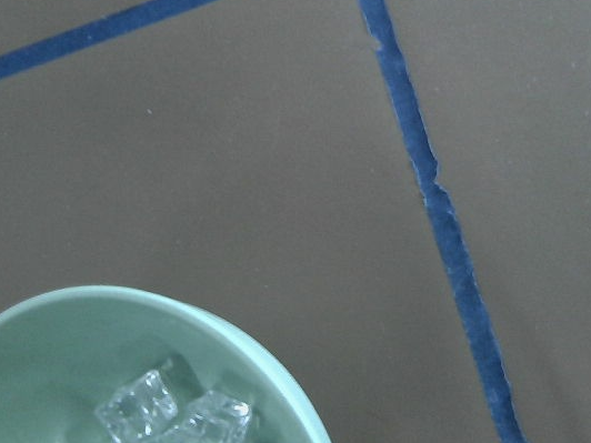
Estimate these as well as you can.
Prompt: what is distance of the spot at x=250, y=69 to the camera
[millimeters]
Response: roughly 208 mm

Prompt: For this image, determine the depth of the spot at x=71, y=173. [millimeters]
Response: roughly 214 mm

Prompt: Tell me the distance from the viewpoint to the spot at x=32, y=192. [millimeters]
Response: roughly 215 mm

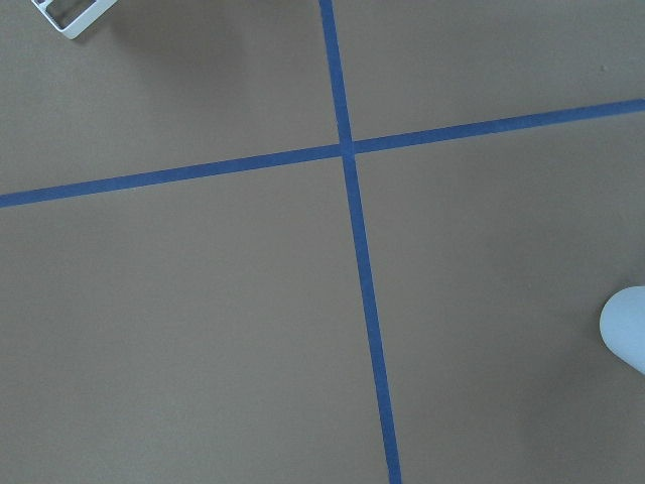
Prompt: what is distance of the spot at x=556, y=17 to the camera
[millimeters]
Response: roughly 362 mm

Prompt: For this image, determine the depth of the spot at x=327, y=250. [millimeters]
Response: roughly 368 mm

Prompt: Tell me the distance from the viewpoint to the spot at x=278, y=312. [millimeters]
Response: roughly 369 mm

